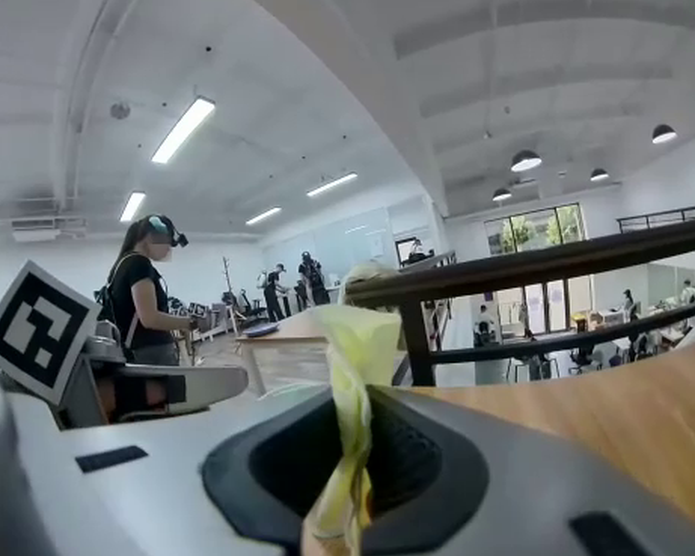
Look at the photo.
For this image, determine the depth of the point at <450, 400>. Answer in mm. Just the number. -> 405
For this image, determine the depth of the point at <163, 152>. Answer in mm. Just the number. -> 2011
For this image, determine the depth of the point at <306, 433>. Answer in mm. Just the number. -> 77
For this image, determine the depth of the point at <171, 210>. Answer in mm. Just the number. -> 4647
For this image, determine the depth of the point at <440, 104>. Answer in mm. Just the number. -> 3091
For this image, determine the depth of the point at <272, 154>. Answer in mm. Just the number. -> 4119
